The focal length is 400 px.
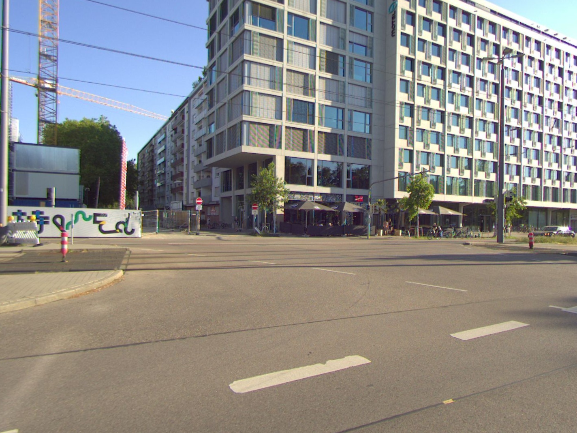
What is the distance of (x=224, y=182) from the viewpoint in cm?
6085

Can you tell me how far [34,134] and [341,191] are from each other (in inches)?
1585

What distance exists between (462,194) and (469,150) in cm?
629

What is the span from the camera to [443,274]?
9.78 meters

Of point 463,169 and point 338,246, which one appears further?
point 463,169

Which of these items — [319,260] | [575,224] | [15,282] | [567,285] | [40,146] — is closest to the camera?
[15,282]

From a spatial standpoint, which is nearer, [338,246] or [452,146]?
[338,246]

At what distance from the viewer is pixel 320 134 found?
46892mm

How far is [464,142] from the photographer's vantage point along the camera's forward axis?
183 ft

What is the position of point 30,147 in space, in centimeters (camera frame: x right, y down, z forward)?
(-2793, -719, 4419)

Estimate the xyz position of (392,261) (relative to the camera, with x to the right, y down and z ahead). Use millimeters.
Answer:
(3225, 1352, 12299)

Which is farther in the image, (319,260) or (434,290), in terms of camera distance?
(319,260)

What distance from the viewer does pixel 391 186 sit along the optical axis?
49.2m

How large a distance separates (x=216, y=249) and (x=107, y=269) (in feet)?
22.3

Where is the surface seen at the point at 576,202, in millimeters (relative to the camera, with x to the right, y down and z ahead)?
(51475, -2461, 69581)

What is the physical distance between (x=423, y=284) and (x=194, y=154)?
72.1 metres

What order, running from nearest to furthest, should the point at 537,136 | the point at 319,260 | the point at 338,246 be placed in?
1. the point at 319,260
2. the point at 338,246
3. the point at 537,136

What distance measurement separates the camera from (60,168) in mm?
45453

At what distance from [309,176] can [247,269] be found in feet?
122

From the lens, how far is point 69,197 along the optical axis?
47.0m

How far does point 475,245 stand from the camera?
65.2ft

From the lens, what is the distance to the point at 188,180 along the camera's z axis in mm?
80463

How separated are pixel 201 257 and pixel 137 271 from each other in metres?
3.46
